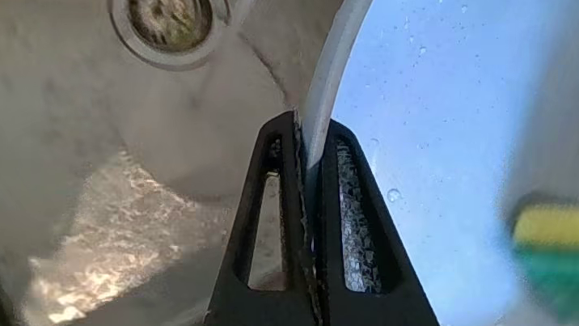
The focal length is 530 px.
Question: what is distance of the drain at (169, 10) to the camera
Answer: Estimated at 51 centimeters.

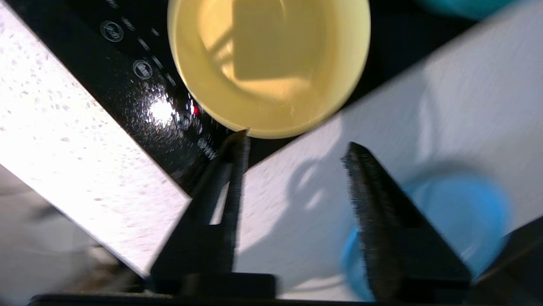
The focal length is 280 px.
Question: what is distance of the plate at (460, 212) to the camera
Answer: Estimated at 35 centimeters.

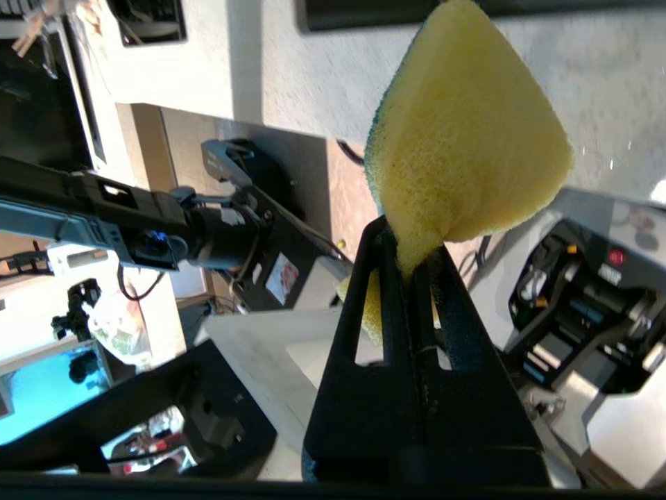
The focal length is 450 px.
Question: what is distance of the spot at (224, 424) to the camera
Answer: Estimated at 27 centimeters.

